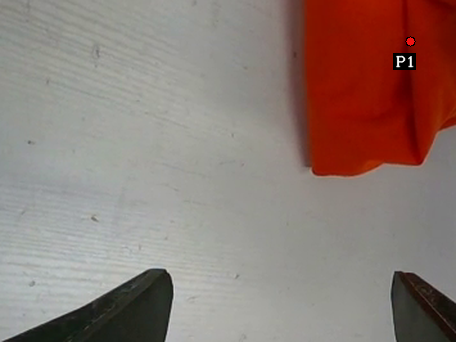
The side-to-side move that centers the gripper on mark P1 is 7 centimetres right.
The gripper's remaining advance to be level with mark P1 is 18 centimetres.
